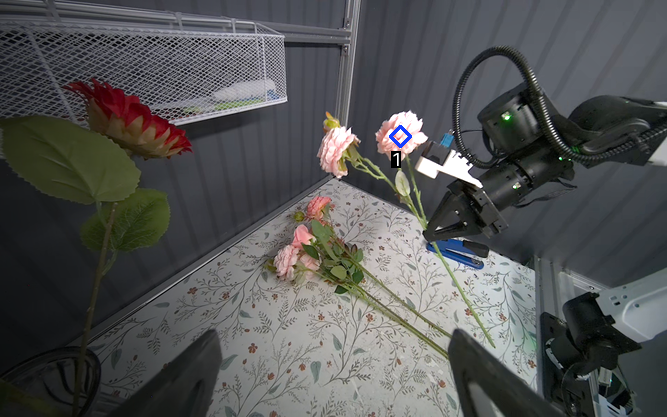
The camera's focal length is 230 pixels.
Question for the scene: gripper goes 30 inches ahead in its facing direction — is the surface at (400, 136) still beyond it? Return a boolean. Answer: false
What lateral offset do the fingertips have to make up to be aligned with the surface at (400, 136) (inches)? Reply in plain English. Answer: It comes to 3.9 inches to the right.
